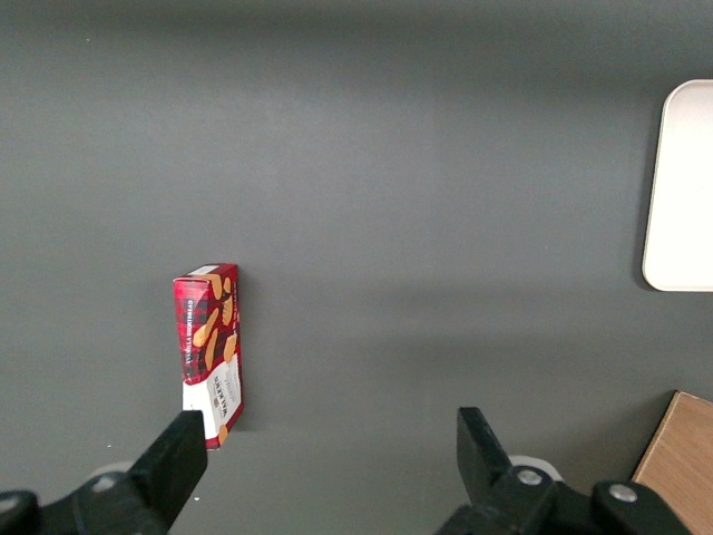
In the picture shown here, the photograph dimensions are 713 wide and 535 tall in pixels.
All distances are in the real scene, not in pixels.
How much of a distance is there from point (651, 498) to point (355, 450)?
21.12 inches

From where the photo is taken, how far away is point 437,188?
52.9cm

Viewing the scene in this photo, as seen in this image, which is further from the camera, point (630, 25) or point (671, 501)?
point (671, 501)

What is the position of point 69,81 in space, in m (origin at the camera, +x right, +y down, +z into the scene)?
(-0.340, -0.224, 0.504)

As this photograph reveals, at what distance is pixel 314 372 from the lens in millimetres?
567

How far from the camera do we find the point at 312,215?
533 mm

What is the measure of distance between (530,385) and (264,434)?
36.2 centimetres

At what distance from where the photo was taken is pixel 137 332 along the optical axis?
1.809 feet

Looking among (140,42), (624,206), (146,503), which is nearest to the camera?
(146,503)

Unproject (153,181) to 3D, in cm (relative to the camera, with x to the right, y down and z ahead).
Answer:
(-25.1, -11.2, 52.3)

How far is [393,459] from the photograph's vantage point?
1.938 feet

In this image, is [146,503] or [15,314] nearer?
[146,503]

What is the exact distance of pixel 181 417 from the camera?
133 mm

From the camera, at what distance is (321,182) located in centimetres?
52.6

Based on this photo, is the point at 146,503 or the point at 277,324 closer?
the point at 146,503

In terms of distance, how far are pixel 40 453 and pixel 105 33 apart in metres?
0.541

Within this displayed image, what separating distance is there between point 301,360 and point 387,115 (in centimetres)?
32.5

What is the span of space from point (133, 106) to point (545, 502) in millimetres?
575

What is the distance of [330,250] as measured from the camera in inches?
21.26

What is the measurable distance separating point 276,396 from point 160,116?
0.377m

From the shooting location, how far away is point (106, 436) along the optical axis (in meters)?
0.574

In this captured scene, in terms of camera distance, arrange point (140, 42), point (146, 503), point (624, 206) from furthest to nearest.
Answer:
point (624, 206), point (140, 42), point (146, 503)

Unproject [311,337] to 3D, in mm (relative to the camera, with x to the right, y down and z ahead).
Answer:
(-62, 82, 559)
